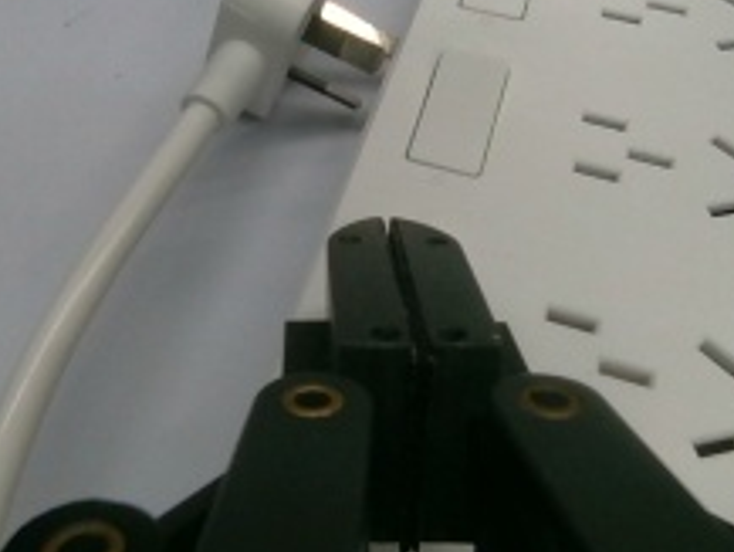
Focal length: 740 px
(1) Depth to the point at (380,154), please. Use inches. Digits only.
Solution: 5.3
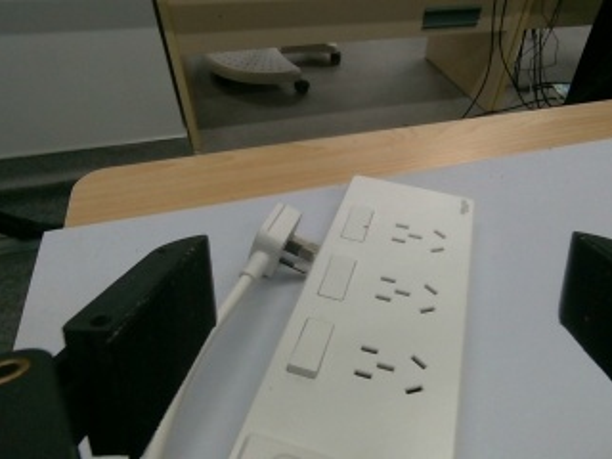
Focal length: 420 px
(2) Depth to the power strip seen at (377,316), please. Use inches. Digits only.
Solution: 8.1
